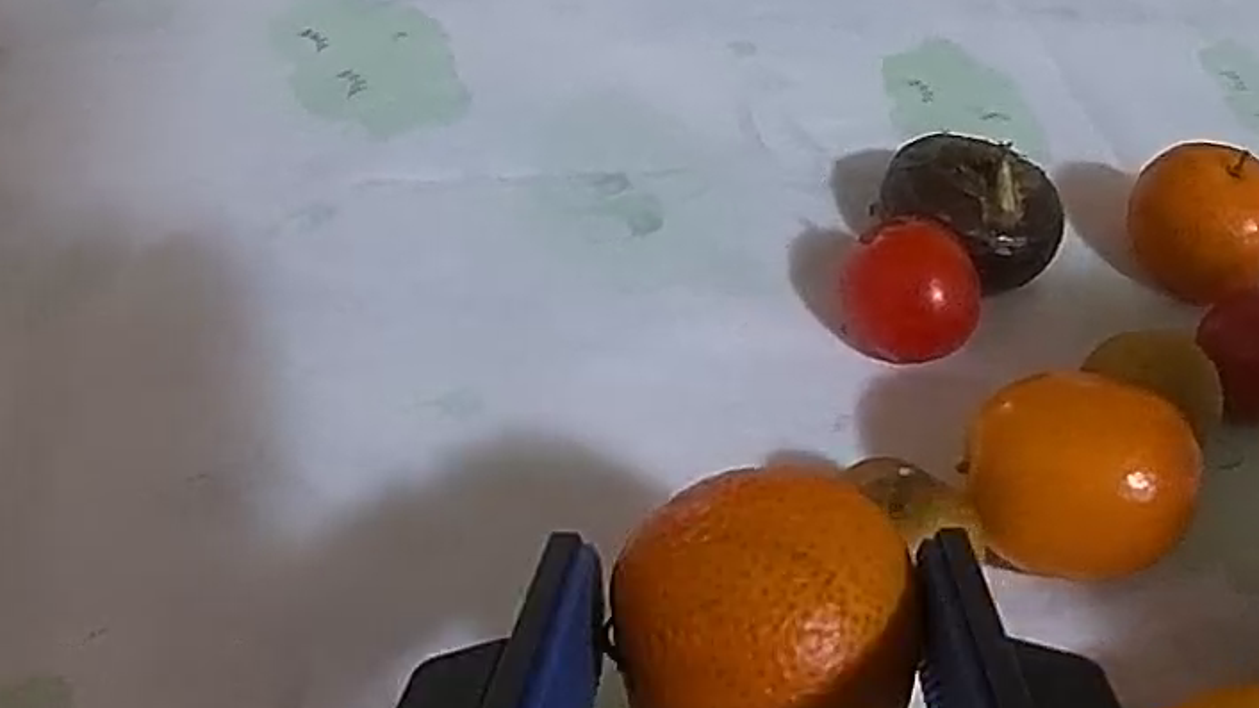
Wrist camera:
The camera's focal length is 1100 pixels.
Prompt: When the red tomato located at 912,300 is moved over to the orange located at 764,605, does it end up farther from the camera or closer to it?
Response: closer

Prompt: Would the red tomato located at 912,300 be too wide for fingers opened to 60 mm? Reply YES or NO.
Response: NO

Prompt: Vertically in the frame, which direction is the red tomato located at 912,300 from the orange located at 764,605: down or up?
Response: up

